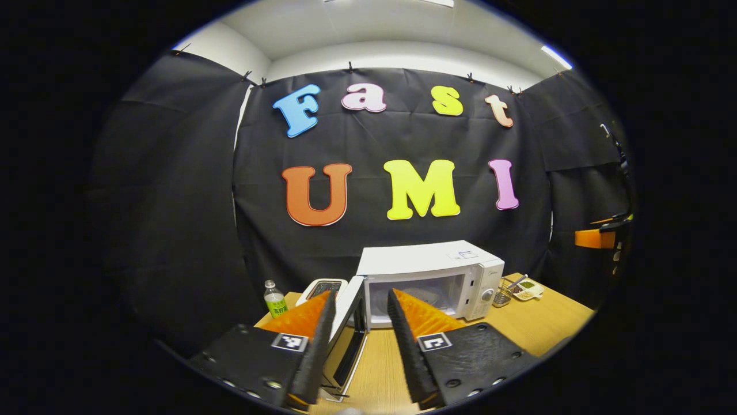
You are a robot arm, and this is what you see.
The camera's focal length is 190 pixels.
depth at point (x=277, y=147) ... 716 millimeters
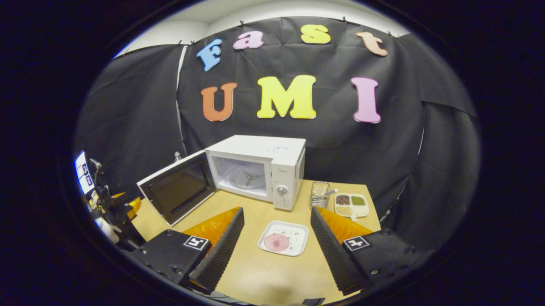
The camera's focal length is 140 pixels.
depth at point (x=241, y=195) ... 622 millimeters
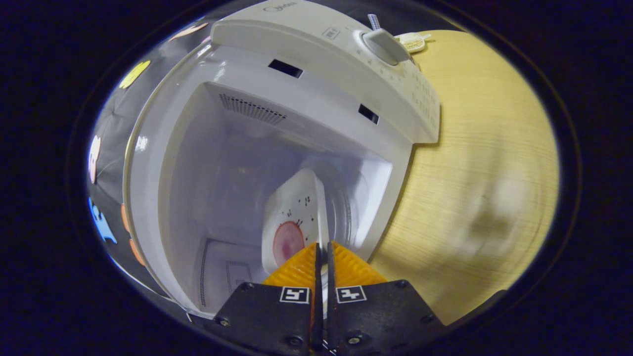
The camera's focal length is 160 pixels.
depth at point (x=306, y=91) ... 94 millimeters
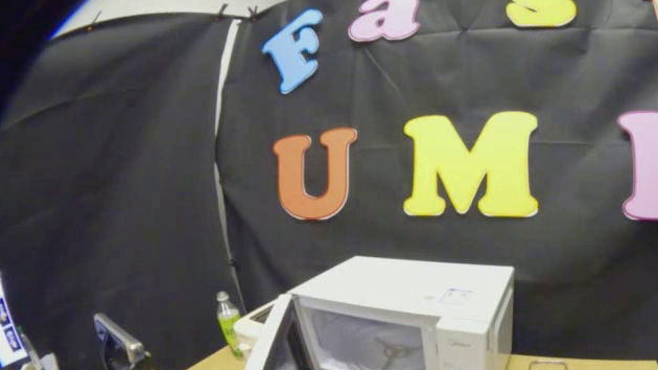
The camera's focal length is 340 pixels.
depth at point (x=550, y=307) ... 602 millimeters
